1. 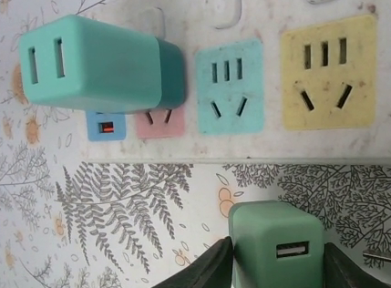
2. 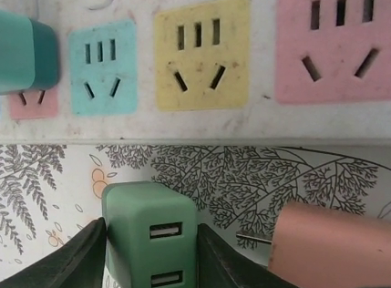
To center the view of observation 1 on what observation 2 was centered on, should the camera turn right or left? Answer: right
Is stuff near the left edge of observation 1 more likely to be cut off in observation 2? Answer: yes
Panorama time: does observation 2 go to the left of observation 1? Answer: no
